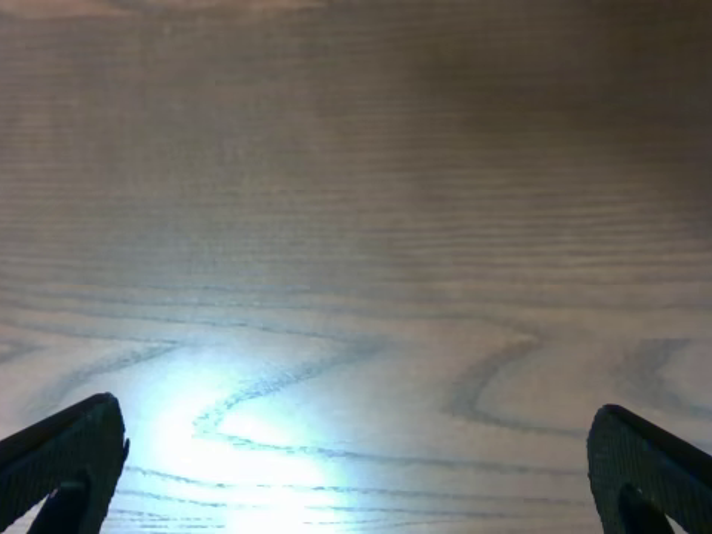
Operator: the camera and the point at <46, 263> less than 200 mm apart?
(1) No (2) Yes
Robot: 1
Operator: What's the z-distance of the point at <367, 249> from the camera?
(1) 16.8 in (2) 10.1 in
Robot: 2
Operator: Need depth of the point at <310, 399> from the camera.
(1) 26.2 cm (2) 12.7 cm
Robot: 1
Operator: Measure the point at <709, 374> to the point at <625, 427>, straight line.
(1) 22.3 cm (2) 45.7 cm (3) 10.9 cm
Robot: 1
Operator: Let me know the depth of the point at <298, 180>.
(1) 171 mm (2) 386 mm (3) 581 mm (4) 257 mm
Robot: 4
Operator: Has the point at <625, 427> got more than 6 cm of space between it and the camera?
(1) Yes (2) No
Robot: 1
